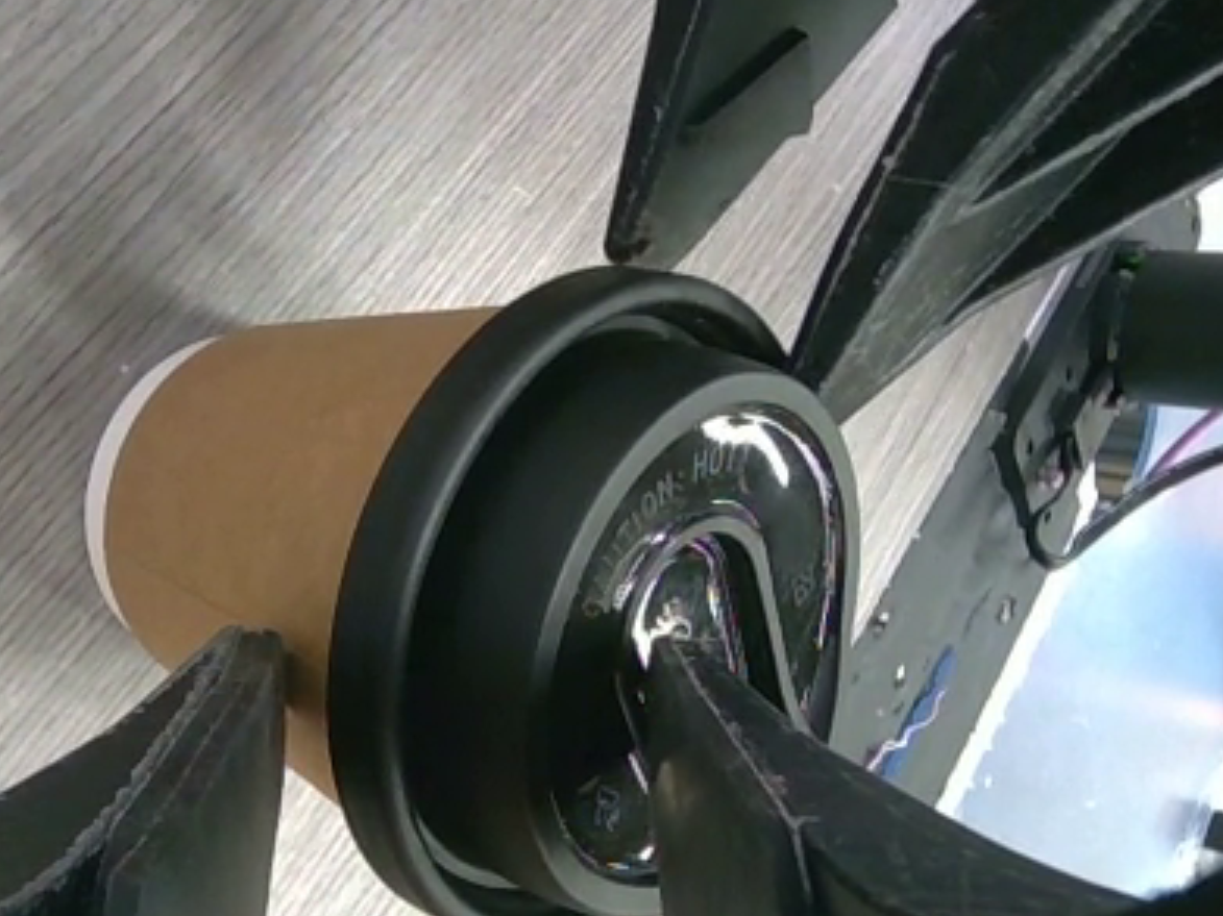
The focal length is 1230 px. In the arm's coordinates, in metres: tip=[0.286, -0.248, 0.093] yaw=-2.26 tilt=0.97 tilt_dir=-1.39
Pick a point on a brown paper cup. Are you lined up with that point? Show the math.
Brown paper cup: at (236, 467)
Going straight down, the gripper lands at: (457, 657)
Gap right in the picture: about -0.009 m
Gap up in the picture: about 0.020 m
Picture right, in the arm's axes = (cos(yaw), sin(yaw)) = (cos(-2.26), sin(-2.26)) = (-0.636, -0.772)
Picture up, in the arm's axes = (-sin(yaw), cos(yaw)) = (0.772, -0.636)
Move = gap right * picture right + gap up * picture up = -0.009 * (-0.636, -0.772) + 0.020 * (0.772, -0.636) = (0.021, -0.006) m
Goal = tip + move = (0.286, -0.248) + (0.021, -0.006) = (0.307, -0.254) m
Distance to move = sqrt(0.021^2 + (-0.006)^2) = 0.022 m
Lined up (within 0.02 m)? 0.022 >= 0.02, so no
